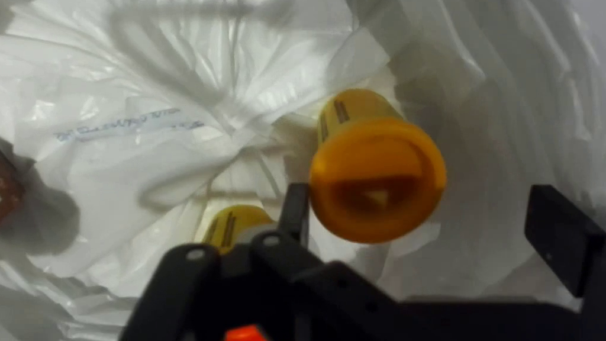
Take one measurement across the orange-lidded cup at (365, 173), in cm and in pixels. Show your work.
True span: about 4.8 cm
Edge pixels: (323, 225), (409, 122)
Span in pixels = sqrt((409 - 323)^2 + (225 - 122)^2) = 134 px
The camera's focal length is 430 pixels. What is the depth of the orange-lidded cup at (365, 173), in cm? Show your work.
Distance from the camera = focal length * true span / span in pixels = 430 * 4.8 / 134 = 15.4 cm
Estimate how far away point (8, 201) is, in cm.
18.5
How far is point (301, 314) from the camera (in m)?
0.09
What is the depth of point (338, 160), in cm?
15.0
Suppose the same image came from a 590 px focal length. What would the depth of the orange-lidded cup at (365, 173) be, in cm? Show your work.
Distance from the camera = focal length * true span / span in pixels = 590 * 4.8 / 134 = 21.1 cm
